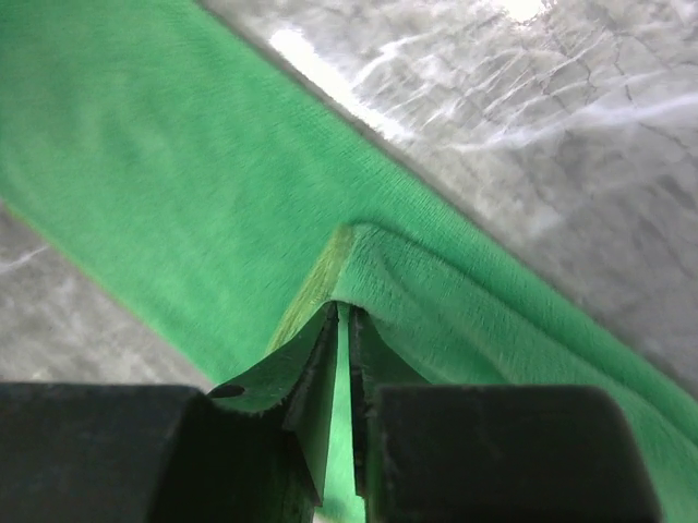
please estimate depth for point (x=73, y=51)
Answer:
6.7 inches
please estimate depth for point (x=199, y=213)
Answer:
6.8 inches
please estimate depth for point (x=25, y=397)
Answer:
1.3 inches
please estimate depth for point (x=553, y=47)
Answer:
4.5 inches
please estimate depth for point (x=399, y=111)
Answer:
5.4 inches
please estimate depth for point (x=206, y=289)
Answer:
7.4 inches
